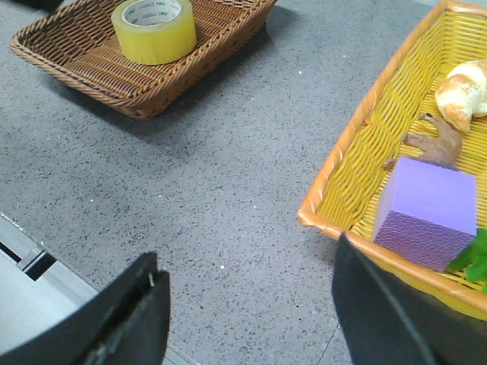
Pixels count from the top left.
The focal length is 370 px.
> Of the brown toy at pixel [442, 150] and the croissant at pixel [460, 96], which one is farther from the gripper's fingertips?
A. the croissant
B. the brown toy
A
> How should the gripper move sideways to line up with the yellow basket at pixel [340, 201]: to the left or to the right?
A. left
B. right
B
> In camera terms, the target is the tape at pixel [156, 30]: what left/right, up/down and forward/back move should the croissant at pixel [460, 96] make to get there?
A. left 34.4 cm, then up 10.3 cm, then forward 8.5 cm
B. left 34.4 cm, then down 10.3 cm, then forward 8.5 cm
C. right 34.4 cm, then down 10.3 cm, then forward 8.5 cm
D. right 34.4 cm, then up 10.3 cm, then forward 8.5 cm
A
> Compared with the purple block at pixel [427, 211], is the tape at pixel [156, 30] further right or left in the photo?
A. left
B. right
A
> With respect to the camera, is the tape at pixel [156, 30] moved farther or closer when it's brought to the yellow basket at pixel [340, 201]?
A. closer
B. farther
A
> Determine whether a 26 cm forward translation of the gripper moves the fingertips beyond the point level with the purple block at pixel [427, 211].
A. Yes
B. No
A
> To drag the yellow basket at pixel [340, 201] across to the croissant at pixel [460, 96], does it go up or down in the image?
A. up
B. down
A
